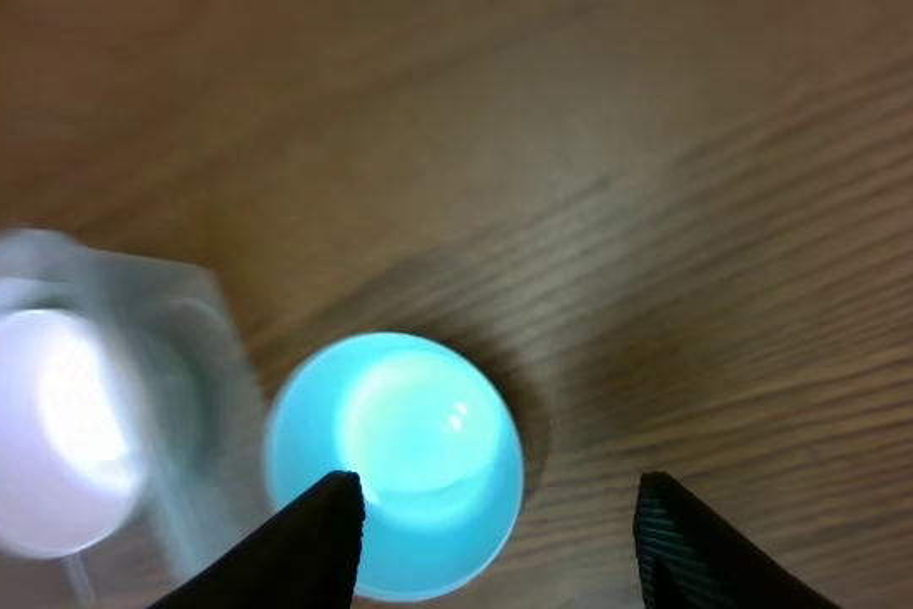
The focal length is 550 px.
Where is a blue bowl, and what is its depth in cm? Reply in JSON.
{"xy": [389, 413], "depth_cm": 29.9}
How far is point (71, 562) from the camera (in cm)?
34.7
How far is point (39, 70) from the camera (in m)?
0.352
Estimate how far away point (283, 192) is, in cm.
31.8
